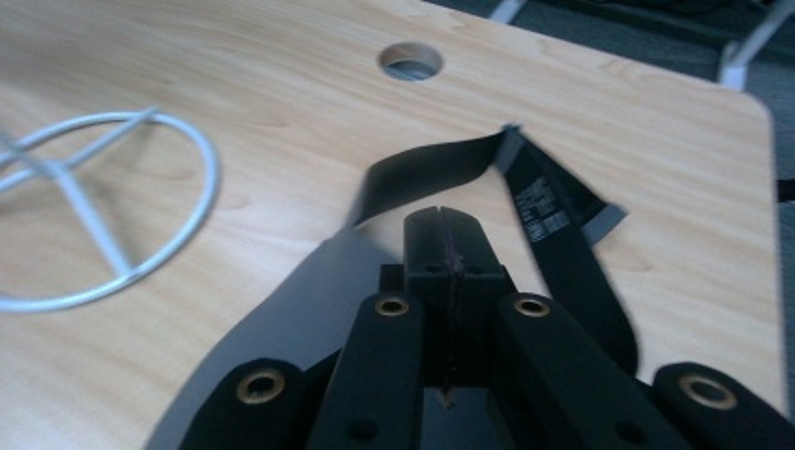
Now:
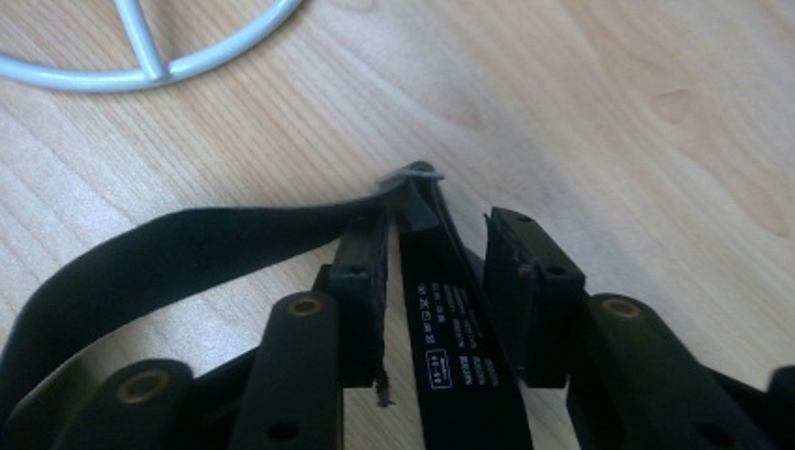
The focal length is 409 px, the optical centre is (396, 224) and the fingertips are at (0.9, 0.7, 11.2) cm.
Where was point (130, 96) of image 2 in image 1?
[113, 295]
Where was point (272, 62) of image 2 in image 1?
[198, 247]
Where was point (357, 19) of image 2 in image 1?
[239, 210]
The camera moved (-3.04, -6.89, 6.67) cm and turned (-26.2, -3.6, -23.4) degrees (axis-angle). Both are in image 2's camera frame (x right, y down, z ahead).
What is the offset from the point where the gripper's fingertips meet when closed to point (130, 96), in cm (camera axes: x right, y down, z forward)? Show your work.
In image 1: (113, 295)
Lens distortion: small
Corrected for the turn = (113, 295) rotated by (26.2, 3.6, 23.4) degrees = (160, -12)
Disparity in y = -12 - 96 = -108 px
Pixels from centre = -12 - 224 = -236 px
Depth = (focal length × move down - pixels from centre × move ahead) / disparity = (409 × (-6.89) - (-236) × 6.67) / (-108) = (-2818.01 - (-1574.12)) / (-108) = -1243.89 / (-108) = 11.5 cm
Right of the camera = (x - centre x) × depth / focal length = (130 - 396) × 11.5 / 409 = -7.5 cm
Down from the camera = (y - centre y) × depth / focal length = (96 - 224) × 11.5 / 409 = -3.6 cm
Offset = (right, down, depth) - fingertips = (-7.5, -3.6, 11.5) - (0.9, 0.7, 11.2) = (-8.4, -4.3, 0.3) cm
Between the fingers? no
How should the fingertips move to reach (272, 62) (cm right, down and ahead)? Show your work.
In image 1: (198, 247)
Lens distortion: small
Corrected for the turn = (198, 247) rotated by (26.2, 3.6, 23.4) degrees = (254, -30)
Disparity in y = -30 - 62 = -92 px
Pixels from centre = -30 - 224 = -254 px
Depth = (focal length × move down - pixels from centre × move ahead) / disparity = (409 × (-6.89) - (-254) × 6.67) / (-92) = (-2818.01 - (-1694.18)) / (-92) = -1123.83 / (-92) = 12.2 cm
Right of the camera = (x - centre x) × depth / focal length = (272 - 396) × 12.2 / 409 = -3.7 cm
Down from the camera = (y - centre y) × depth / focal length = (62 - 224) × 12.2 / 409 = -4.8 cm
Offset = (right, down, depth) - fingertips = (-3.7, -4.8, 12.2) - (0.9, 0.7, 11.2) = (-4.6, -5.5, 1.0) cm
Between the fingers? no
